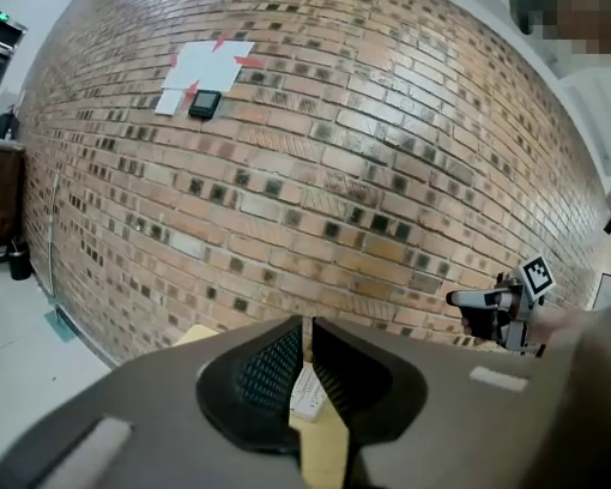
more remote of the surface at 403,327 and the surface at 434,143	surface at 403,327
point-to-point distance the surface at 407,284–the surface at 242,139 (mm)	642
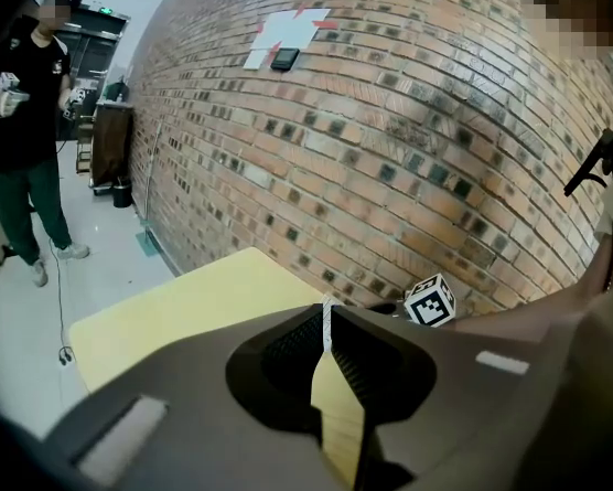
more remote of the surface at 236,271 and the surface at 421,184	surface at 236,271
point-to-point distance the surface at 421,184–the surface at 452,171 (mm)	91
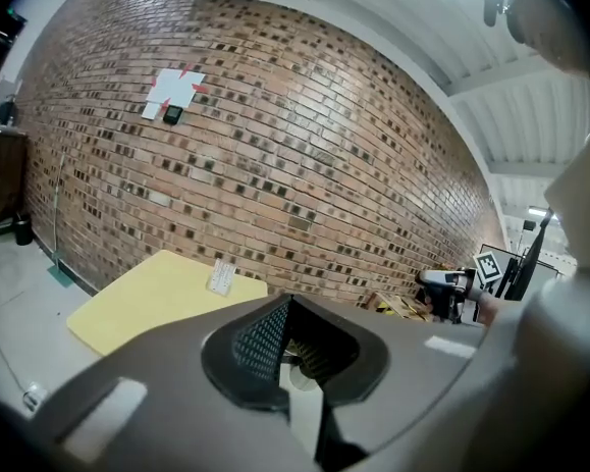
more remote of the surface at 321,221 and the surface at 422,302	surface at 422,302
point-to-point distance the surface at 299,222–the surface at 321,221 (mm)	125
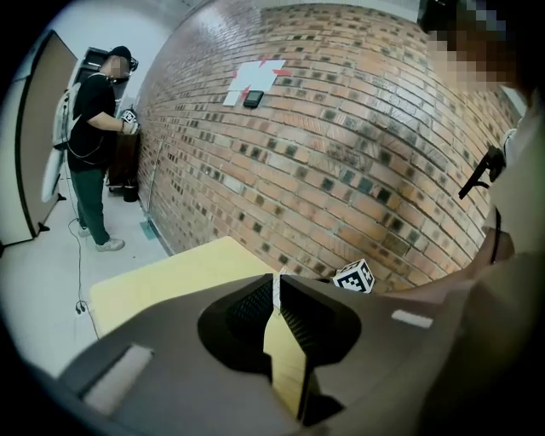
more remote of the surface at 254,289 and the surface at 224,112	surface at 224,112
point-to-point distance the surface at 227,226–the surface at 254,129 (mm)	508
